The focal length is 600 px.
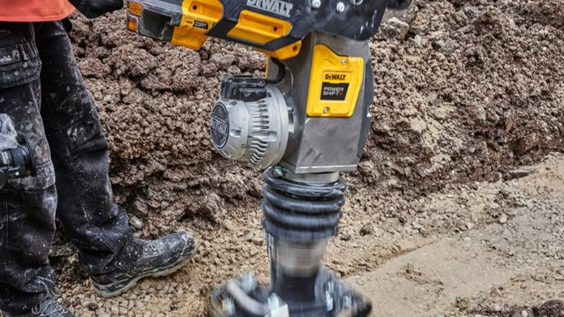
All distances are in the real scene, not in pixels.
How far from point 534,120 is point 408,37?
95 centimetres

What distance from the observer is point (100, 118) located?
252 centimetres

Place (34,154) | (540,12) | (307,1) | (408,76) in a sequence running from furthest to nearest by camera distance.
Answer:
1. (540,12)
2. (408,76)
3. (34,154)
4. (307,1)

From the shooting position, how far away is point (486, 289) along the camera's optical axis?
2589 millimetres

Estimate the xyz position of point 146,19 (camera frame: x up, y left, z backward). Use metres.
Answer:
(0.32, 0.31, -1.39)

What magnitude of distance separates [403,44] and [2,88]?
247cm

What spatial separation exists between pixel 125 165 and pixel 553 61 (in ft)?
9.63

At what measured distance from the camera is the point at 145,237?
8.41 ft

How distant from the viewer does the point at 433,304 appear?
2.48m

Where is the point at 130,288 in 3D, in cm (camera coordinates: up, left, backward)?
(-50, 59, -234)

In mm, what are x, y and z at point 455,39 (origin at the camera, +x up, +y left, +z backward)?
(738, -1076, -3752)

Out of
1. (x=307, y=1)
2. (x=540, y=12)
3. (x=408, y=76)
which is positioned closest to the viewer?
(x=307, y=1)

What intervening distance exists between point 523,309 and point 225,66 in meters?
1.71

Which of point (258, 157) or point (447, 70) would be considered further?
point (447, 70)

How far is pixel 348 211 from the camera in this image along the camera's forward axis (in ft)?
9.96

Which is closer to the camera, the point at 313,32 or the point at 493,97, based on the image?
the point at 313,32

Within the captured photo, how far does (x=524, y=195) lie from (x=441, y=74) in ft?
2.74

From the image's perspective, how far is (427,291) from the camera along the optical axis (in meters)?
2.56

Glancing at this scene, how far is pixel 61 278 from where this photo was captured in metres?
2.38

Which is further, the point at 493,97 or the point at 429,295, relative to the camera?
the point at 493,97

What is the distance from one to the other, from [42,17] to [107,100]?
838 millimetres

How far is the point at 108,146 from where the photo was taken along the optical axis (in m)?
2.35

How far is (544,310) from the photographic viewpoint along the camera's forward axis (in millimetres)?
2296
